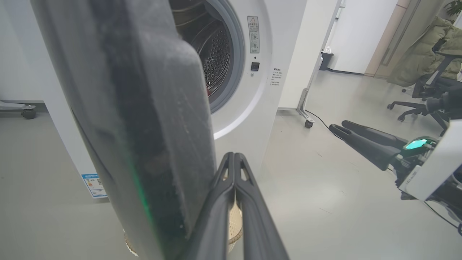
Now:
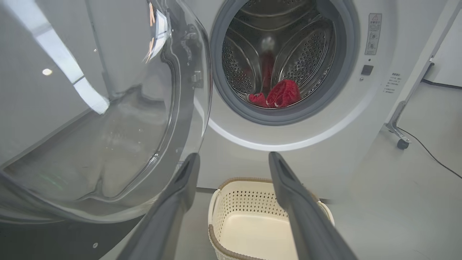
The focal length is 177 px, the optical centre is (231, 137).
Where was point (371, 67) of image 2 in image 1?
[257, 64]
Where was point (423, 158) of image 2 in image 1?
[324, 133]
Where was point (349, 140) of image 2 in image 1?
[253, 128]
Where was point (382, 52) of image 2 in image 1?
[263, 50]
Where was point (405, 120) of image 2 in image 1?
[311, 103]
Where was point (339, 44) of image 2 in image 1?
[228, 43]
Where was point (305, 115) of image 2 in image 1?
[211, 109]
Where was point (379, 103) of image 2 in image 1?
[269, 94]
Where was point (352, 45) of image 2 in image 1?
[237, 44]
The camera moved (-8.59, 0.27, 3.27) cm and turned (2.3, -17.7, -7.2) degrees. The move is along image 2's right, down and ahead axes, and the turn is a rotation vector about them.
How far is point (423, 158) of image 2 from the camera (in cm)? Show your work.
Same point in image 1: (324, 133)
Lens distortion: too large to triangulate
Depth by eye ≈ 88.1 cm
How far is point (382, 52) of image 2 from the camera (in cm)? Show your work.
Same point in image 1: (263, 50)
Lens distortion: too large to triangulate
Depth by eye ≈ 35.9 cm
